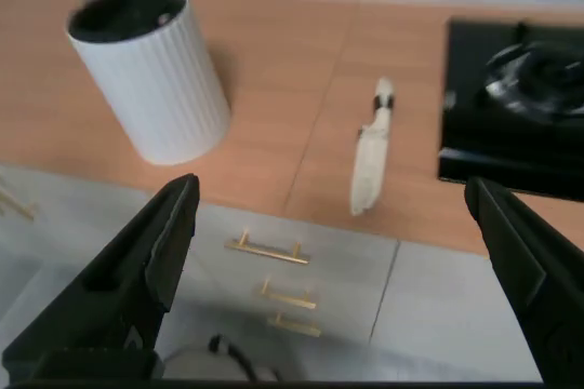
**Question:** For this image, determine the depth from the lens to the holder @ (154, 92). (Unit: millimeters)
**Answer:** I'd estimate 417 mm.

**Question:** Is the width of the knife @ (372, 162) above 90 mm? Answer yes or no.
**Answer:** no

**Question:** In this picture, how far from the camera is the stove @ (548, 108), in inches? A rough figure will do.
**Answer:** Estimated at 21 in.

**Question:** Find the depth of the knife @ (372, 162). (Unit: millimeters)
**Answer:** I'd say 485 mm.

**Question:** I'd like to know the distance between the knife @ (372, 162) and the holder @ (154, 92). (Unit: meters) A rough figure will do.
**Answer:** About 0.29 m apart.

